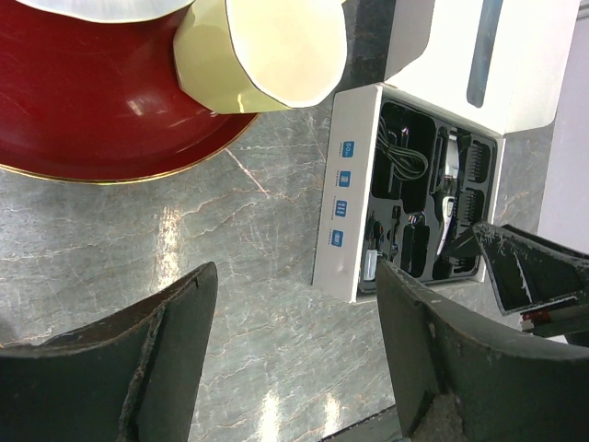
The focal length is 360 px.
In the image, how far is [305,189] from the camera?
367mm

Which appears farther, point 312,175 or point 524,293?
point 312,175

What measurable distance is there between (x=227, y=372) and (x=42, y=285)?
176 mm

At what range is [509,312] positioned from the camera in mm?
287

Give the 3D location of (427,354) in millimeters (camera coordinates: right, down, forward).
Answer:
(31, 33, 88)

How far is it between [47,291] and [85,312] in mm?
29

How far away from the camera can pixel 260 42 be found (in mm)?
186

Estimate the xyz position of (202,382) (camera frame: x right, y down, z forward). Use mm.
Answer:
(-88, 146, 326)

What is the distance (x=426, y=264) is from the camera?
17.02 inches

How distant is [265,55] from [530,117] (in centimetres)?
41.8

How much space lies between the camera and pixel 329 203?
37.1cm

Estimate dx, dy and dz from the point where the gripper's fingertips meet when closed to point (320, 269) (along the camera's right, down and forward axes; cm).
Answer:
(2.4, 3.0, 23.0)

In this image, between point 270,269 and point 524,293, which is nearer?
point 524,293

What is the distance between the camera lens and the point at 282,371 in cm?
38.3

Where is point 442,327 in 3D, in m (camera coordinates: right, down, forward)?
(0.032, 0.023, 0.080)

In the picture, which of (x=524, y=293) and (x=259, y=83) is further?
(x=524, y=293)

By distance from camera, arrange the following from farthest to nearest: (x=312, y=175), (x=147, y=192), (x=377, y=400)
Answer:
1. (x=377, y=400)
2. (x=312, y=175)
3. (x=147, y=192)

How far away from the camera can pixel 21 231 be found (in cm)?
23.0

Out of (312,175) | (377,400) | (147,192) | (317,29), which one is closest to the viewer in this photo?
(317,29)

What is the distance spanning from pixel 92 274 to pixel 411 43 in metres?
0.306

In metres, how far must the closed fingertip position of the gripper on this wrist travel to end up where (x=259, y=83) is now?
0.101

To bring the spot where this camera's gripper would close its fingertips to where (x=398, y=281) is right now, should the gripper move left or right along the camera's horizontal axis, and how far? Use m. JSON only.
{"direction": "right", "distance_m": 0.033}

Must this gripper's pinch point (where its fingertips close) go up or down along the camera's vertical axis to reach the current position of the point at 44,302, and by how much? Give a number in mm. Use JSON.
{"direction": "down", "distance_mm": 36}

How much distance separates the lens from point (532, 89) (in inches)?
17.74

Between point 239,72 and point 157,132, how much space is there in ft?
0.360

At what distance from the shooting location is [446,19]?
1.208 ft

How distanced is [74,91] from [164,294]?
198 mm
